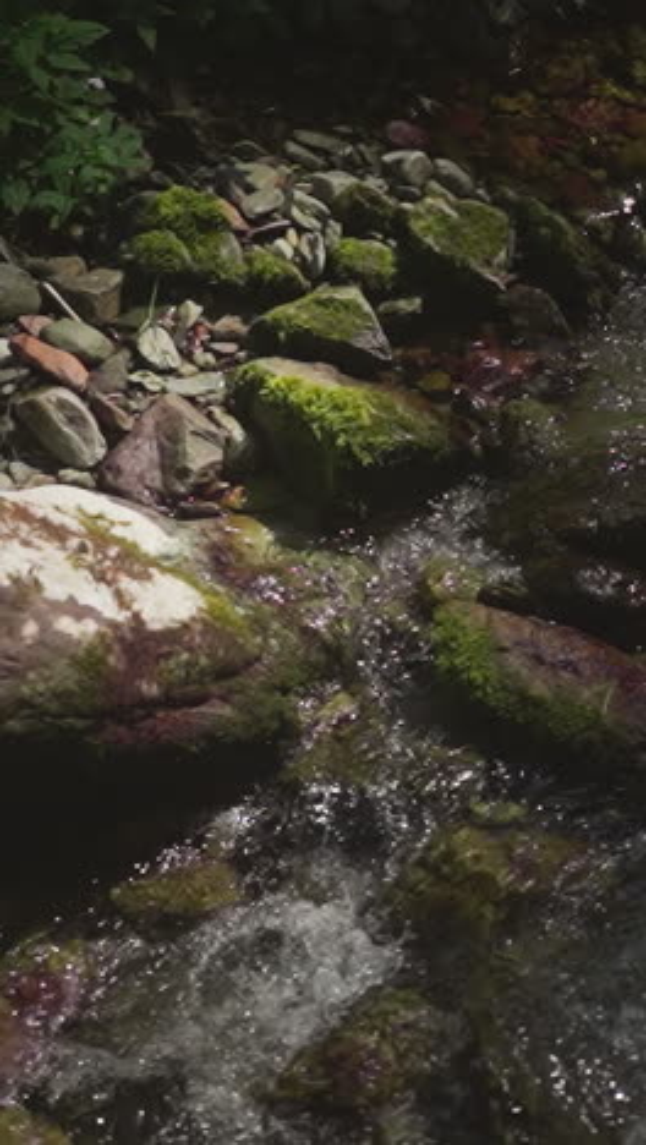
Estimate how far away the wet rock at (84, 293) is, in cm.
486.7
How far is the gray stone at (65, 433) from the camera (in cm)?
439.1
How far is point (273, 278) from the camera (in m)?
5.15
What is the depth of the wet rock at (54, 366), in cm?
455.1
